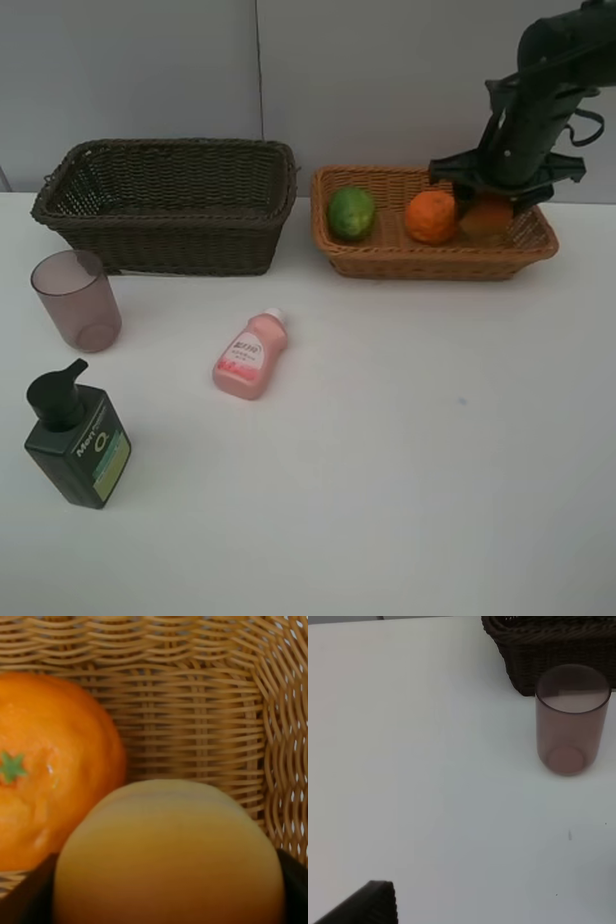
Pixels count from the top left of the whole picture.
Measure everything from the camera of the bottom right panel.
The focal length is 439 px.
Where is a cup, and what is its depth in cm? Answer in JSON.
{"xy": [572, 725], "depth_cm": 37.5}
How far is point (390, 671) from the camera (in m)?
0.553
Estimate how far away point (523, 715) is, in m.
0.499
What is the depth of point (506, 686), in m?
0.534
